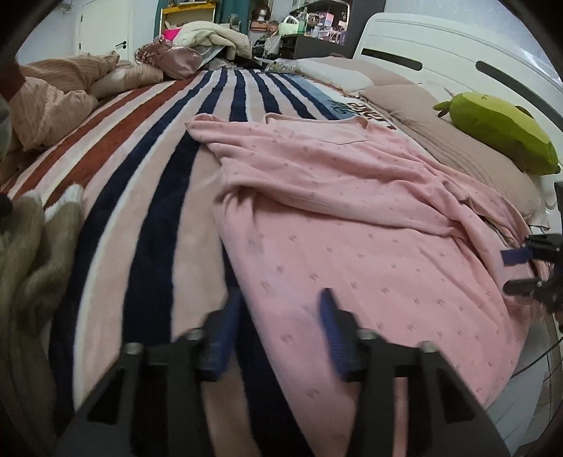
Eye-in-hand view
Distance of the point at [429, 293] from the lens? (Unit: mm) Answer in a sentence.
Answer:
From the lens, the point at [429, 293] is about 134mm away.
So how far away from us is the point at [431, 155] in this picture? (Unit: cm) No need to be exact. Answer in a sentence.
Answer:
From the viewpoint of this photo, the point at [431, 155] is 37cm away.
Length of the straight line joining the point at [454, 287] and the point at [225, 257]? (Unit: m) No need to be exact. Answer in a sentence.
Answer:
Between the point at [454, 287] and the point at [225, 257], the distance is 0.19m.
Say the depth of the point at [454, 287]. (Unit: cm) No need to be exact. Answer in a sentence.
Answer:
Measured from the camera, the point at [454, 287] is 14cm away.
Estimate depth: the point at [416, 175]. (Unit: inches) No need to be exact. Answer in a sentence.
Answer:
The camera sees the point at [416, 175] at a depth of 9in.
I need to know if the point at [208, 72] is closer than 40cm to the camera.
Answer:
No
